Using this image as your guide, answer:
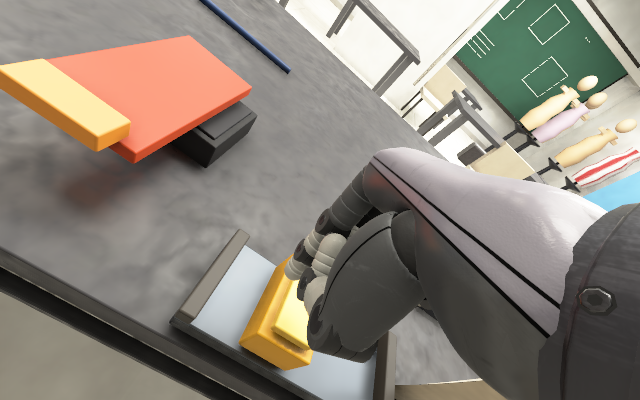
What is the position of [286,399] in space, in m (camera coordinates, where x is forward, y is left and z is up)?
(0.233, 0.030, -0.181)

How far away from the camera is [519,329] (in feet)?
0.141

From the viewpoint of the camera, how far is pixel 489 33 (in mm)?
5022

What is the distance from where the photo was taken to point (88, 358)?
68.7 cm

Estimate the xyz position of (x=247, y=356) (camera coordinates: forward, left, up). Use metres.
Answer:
(0.214, 0.061, -0.131)

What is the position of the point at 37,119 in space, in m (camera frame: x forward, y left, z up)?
(0.240, 0.264, 0.075)

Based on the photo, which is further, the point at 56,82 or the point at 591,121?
the point at 591,121

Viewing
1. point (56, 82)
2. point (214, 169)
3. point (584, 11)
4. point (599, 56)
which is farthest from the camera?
point (599, 56)

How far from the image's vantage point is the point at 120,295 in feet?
0.673

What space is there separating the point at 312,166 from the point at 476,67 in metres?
6.548

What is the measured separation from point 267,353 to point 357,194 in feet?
0.523

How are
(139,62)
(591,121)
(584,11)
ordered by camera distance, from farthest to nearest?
(591,121), (584,11), (139,62)

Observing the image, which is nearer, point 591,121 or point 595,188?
point 595,188

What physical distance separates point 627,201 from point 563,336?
17.382 ft

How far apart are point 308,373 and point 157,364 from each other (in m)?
0.136

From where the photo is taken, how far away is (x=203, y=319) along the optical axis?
210 millimetres

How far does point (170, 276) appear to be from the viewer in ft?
0.764

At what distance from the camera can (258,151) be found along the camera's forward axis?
15.54 inches

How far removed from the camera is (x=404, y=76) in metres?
3.604

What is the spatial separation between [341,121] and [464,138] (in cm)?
628.8

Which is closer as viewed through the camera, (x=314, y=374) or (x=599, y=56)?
(x=314, y=374)

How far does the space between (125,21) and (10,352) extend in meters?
0.818

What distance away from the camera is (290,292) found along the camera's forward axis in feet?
0.692
